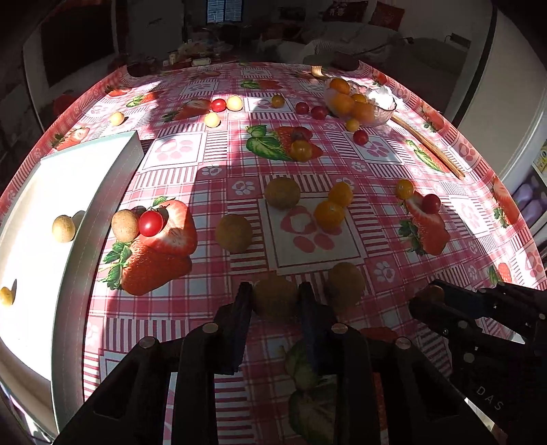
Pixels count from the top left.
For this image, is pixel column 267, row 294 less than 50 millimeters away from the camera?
Nope.

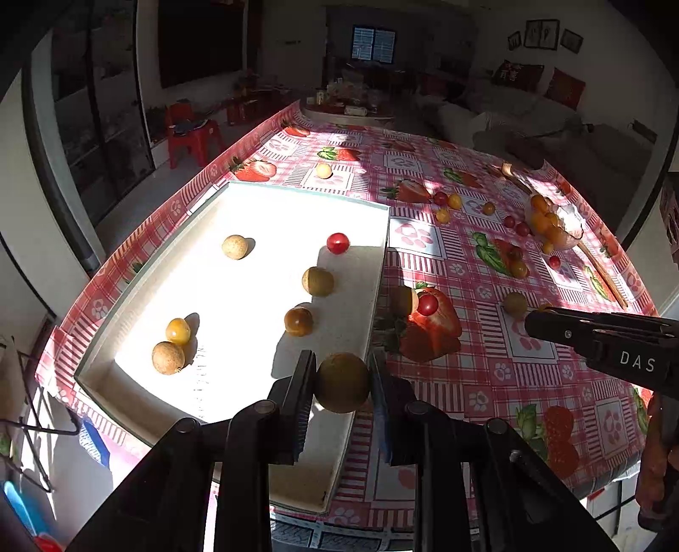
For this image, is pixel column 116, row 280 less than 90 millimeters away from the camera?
Nope.

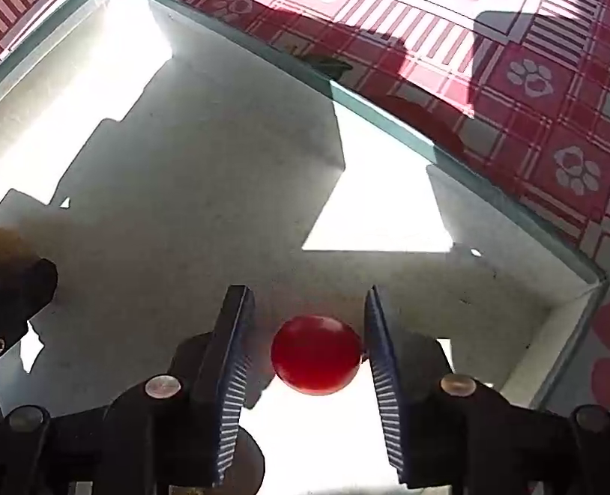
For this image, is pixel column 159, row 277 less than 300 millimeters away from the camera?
Yep.

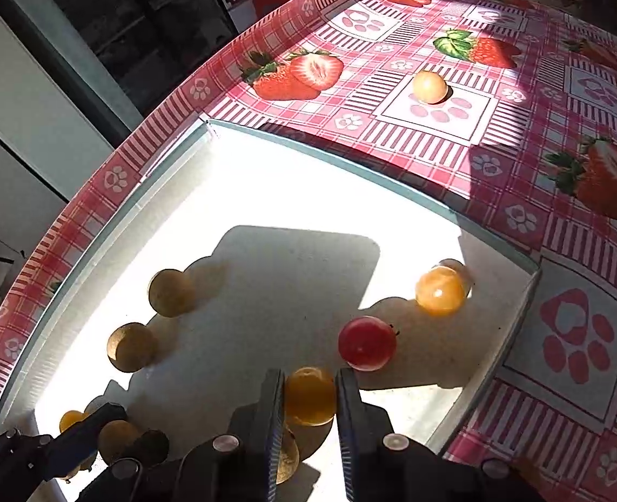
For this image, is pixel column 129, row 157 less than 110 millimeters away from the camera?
Nope.

